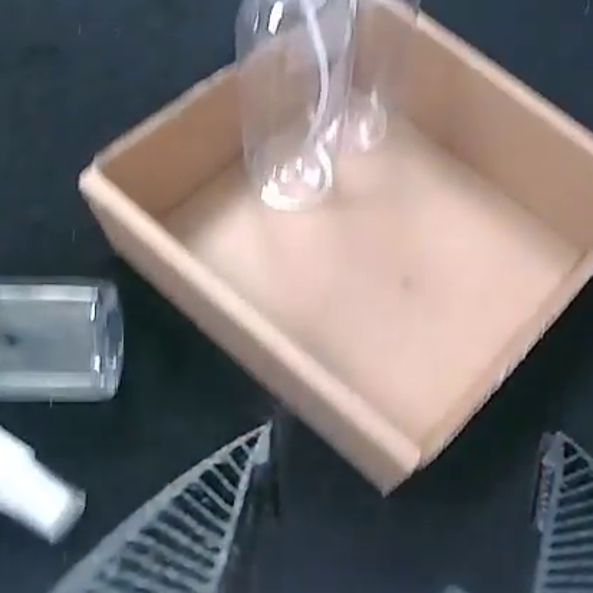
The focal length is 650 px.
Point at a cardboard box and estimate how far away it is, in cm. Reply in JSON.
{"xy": [240, 338], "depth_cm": 22.8}
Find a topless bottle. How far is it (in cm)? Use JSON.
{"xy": [2, 338], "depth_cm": 22.8}
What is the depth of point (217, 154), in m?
0.286
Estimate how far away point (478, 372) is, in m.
0.265
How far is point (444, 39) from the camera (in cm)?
26.6
